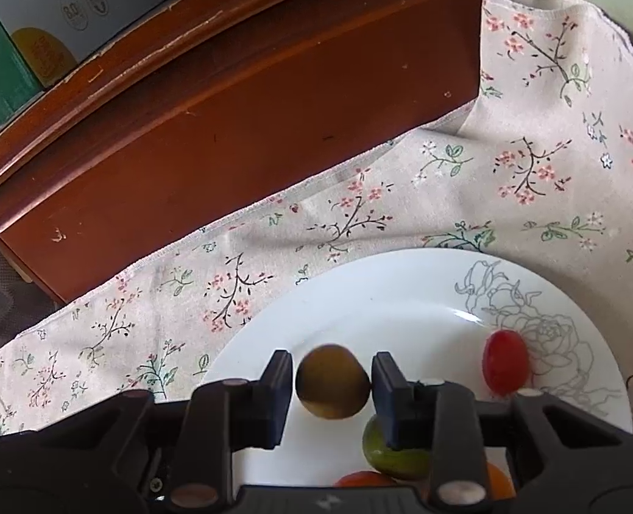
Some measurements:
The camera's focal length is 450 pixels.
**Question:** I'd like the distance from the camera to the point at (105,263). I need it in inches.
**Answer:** 14.1 in

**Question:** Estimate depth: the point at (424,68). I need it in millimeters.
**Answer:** 273 mm

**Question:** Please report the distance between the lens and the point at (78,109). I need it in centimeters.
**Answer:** 24.8 cm

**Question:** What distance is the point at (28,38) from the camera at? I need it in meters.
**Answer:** 0.227 m

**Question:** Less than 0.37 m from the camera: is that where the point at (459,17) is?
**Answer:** yes

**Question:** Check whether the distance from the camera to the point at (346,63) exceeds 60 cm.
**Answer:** no

